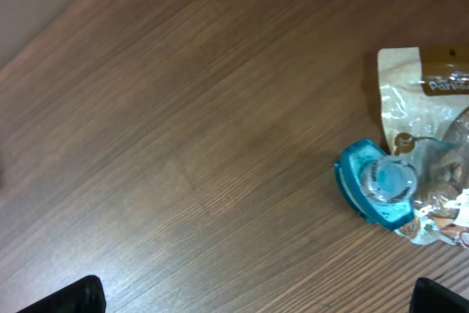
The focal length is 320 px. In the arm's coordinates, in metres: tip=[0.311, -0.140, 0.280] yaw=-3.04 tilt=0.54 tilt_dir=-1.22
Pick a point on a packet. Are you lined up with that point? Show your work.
Packet: at (453, 111)
Spot straight below the gripper: (294, 228)
Gap right in the image: about 0.169 m
Gap up in the image: about 0.125 m
Image right, in the arm's axes = (cos(yaw), sin(yaw)) = (cos(-3.04), sin(-3.04)) = (-0.995, -0.101)
Image up, in the arm's axes = (-sin(yaw), cos(yaw)) = (0.101, -0.995)
Move = gap right * image right + gap up * image up = 0.169 * (-0.995, -0.101) + 0.125 * (0.101, -0.995) = (-0.156, -0.141) m
Goal = tip + move = (0.311, -0.140) + (-0.156, -0.141) = (0.155, -0.281) m
Distance to move = sqrt((-0.156)^2 + (-0.141)^2) = 0.210 m
Lined up (within 0.02 m)? 0.210 >= 0.02, so no
